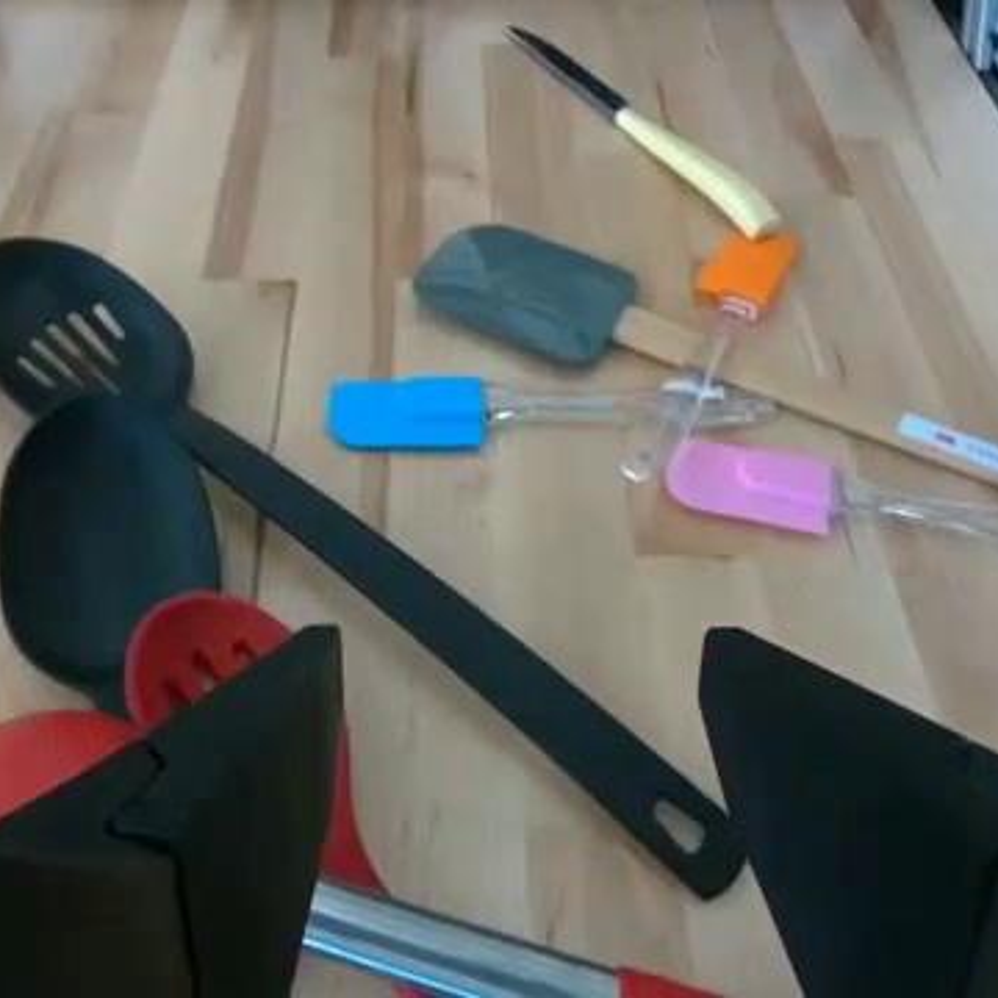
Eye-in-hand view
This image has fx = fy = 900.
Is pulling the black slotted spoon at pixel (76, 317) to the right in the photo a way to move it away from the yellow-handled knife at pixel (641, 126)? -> no
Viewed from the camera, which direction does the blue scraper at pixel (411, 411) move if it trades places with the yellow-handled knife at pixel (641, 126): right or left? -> right
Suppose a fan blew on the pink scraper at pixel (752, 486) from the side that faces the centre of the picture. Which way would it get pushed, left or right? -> right
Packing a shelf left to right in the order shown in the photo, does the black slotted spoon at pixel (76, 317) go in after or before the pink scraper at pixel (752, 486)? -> before
